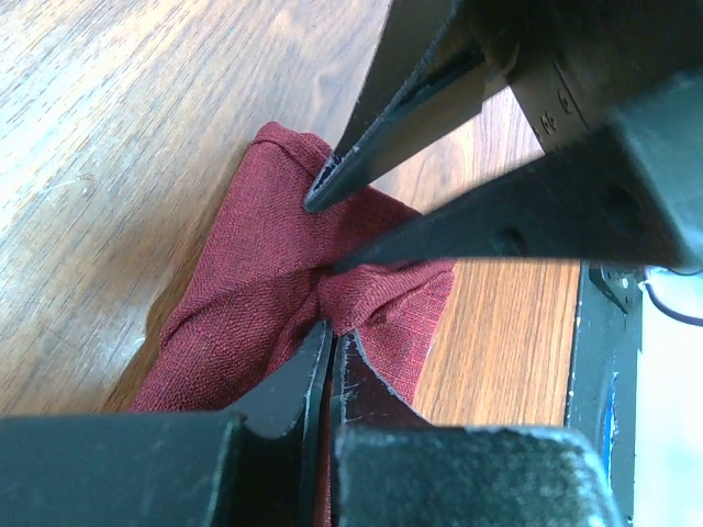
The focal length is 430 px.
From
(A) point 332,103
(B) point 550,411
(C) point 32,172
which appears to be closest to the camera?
(C) point 32,172

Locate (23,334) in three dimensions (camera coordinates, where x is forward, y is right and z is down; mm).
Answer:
(104, -82, 17)

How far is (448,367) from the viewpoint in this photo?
213 millimetres

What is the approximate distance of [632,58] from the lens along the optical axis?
0.208 ft

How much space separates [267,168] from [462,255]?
0.080m

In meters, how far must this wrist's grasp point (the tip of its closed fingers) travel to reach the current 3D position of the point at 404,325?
0.030

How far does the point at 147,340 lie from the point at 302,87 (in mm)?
116

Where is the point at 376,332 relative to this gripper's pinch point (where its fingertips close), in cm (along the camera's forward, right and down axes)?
(0.8, 1.5, -0.1)

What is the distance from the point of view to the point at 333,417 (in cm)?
7.7

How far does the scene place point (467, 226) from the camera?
9.8 centimetres

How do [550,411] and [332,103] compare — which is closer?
[332,103]

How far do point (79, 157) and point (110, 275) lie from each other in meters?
0.034

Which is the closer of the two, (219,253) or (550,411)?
(219,253)

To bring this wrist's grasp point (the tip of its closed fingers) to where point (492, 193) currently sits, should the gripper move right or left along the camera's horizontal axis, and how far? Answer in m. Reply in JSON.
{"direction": "right", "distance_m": 0.035}

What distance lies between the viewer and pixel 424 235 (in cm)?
11.3

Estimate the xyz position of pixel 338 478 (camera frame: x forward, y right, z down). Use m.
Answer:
(0.032, -0.001, 0.016)

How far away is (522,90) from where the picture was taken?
0.125 metres

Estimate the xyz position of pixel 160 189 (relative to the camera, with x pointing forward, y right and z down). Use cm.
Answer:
(13.2, -6.1, -2.4)

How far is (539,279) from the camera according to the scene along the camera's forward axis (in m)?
0.294

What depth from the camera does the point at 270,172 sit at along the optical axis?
0.150 metres

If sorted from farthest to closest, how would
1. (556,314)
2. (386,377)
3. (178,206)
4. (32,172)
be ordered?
(556,314) → (386,377) → (178,206) → (32,172)

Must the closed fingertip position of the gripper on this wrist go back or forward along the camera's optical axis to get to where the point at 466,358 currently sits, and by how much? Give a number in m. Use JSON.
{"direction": "forward", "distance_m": 0.076}

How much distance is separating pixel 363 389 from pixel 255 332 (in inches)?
2.32

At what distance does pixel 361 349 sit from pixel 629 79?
0.087m

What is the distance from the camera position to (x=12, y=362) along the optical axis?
0.102 m

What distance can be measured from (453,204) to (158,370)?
0.299 feet

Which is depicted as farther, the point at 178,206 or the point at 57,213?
the point at 178,206
